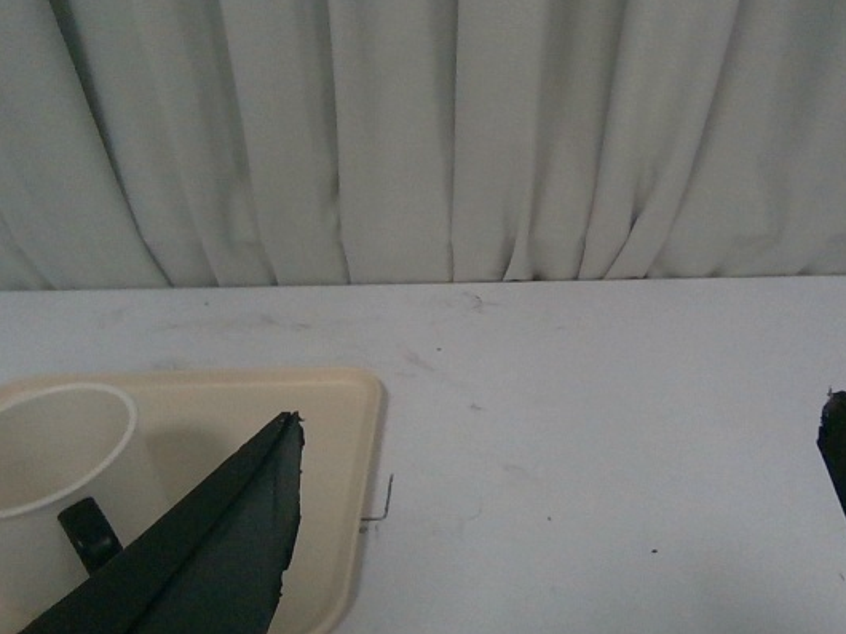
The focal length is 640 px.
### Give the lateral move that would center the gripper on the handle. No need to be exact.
Left: 187 millimetres.

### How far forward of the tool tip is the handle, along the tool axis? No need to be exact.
111 millimetres.

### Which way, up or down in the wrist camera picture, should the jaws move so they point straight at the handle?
Down.

